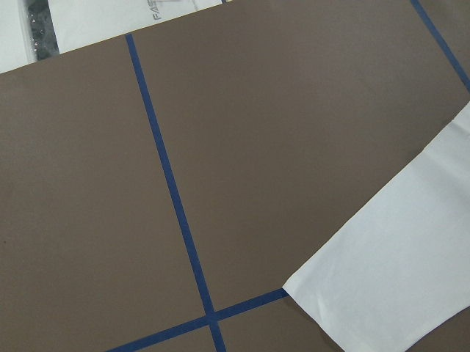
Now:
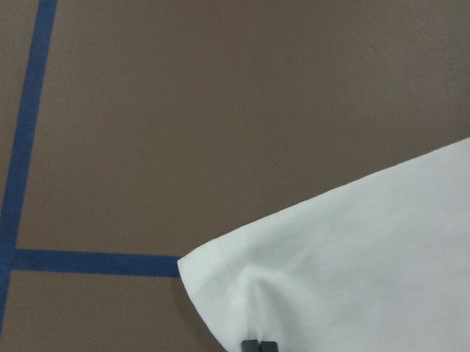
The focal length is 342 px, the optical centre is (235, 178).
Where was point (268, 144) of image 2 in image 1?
[298, 224]
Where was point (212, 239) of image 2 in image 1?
[293, 274]
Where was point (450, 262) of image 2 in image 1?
[392, 244]
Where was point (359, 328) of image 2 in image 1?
[367, 286]
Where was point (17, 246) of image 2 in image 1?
[215, 310]
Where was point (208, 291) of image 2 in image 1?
[301, 296]
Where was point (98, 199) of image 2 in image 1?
[239, 277]
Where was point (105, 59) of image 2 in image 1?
[213, 215]
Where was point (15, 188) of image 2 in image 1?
[202, 287]
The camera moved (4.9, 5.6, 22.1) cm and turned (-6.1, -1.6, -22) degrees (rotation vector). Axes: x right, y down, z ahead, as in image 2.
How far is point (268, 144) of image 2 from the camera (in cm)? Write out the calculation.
In image 1: (298, 224)
Lens distortion: small
Corrected for the turn = (298, 224) rotated by (6.1, 1.6, 22) degrees = (292, 210)
Parallax in y = 210 - 144 = 66 px
Pixels from centre = 210 - 178 = 32 px
Depth = (focal length * move down - pixels from centre * move ahead) / parallax = (342 * 5.6 - 32 * 22.1) / 66 = (1915.2 - 707.2) / 66 = 1208 / 66 = 18.3 cm
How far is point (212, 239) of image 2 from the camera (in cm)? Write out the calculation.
In image 1: (293, 274)
Lens distortion: small
Corrected for the turn = (293, 274) rotated by (6.1, 1.6, 22) degrees = (268, 253)
Parallax in x = 268 - 212 = 56 px
Pixels from centre = 268 - 235 = 33 px
Depth = (focal length * move right - pixels from centre * move ahead) / parallax = (342 * 4.9 - 33 * 22.1) / 56 = (1675.8 - 729.3) / 56 = 946.5 / 56 = 16.9 cm
